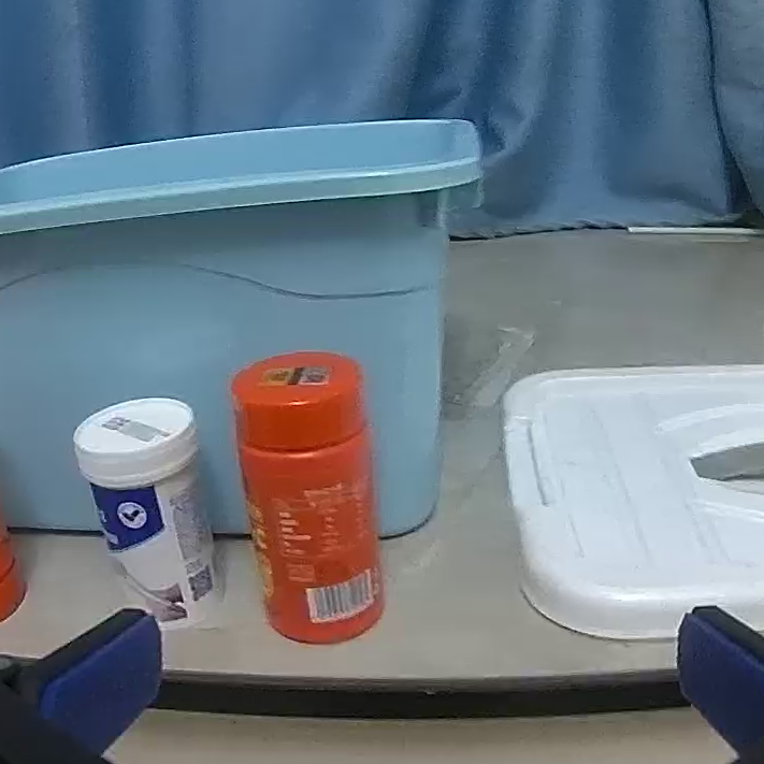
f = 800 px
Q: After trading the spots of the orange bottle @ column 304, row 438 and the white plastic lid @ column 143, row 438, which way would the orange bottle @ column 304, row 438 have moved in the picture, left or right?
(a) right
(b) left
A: (b) left
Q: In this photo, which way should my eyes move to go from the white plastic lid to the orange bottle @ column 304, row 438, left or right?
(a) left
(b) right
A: (b) right
